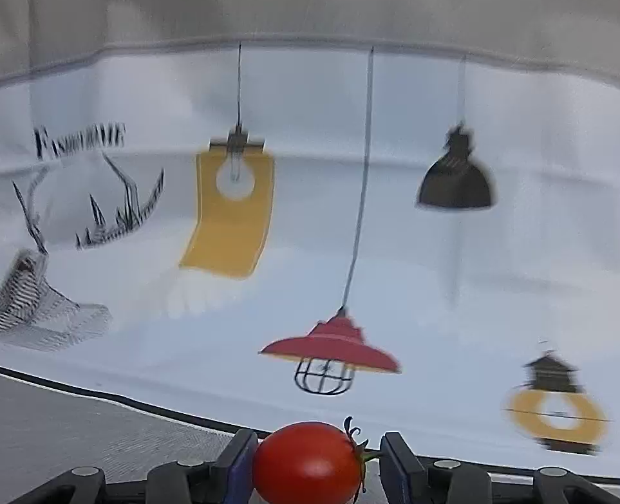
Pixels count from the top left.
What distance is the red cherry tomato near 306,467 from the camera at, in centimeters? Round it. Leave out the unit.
12
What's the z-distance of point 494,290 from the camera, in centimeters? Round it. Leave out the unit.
31
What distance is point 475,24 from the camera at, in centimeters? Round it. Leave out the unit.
33
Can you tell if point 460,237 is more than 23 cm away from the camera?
Yes.
